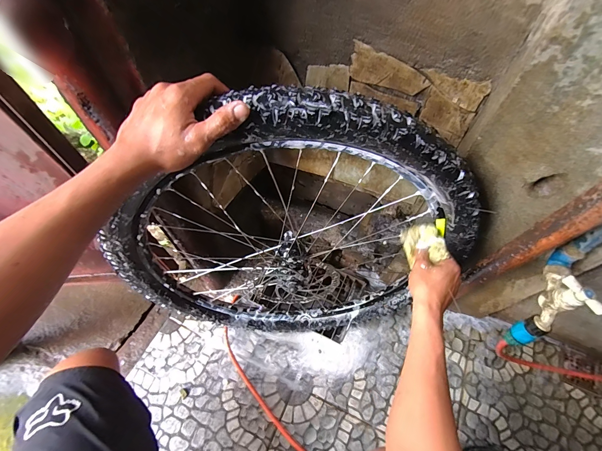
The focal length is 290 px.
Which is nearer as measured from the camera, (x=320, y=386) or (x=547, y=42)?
(x=547, y=42)

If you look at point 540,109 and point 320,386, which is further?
point 320,386

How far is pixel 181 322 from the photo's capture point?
2.684 feet

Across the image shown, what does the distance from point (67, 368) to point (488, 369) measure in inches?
37.45

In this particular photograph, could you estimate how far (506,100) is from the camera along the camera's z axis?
14.07 inches

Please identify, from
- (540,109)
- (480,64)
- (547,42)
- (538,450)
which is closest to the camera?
(547,42)

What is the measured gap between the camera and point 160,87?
0.982ft

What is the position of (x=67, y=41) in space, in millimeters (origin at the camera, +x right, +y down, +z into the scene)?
(-235, -186, 292)

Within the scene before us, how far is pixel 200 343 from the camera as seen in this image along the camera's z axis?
2.608 ft

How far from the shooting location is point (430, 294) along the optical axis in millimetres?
441

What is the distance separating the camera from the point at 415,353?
40.7 cm

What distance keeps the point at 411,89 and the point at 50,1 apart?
1.518ft

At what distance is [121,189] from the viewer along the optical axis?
284mm

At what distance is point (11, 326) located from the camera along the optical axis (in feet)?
0.76

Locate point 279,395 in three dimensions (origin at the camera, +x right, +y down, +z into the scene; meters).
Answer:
(-0.055, 0.433, 0.741)

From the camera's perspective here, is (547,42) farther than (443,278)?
No

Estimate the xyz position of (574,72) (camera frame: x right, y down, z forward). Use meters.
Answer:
(0.292, -0.163, 0.309)

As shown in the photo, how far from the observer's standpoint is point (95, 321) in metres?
0.83

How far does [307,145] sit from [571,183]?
1.221 ft

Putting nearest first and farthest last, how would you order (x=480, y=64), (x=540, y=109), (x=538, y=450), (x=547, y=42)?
(x=547, y=42) < (x=540, y=109) < (x=480, y=64) < (x=538, y=450)

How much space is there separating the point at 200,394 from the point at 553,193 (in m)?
0.84

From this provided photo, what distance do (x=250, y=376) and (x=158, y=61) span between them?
28.34 inches

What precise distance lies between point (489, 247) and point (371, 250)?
261 mm
